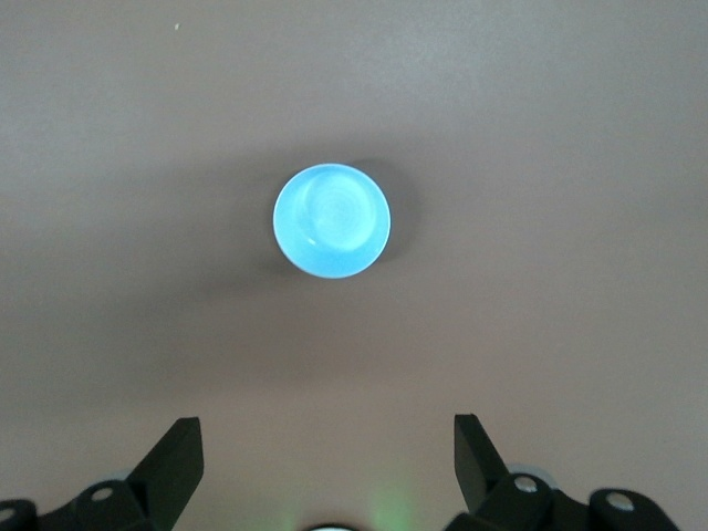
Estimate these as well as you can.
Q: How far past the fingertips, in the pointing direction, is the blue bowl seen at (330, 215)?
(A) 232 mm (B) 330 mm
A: B
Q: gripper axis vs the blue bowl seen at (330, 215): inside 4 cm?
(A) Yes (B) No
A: B
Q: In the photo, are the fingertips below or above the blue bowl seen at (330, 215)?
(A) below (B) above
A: A
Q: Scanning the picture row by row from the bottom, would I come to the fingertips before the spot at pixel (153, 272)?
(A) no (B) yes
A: B
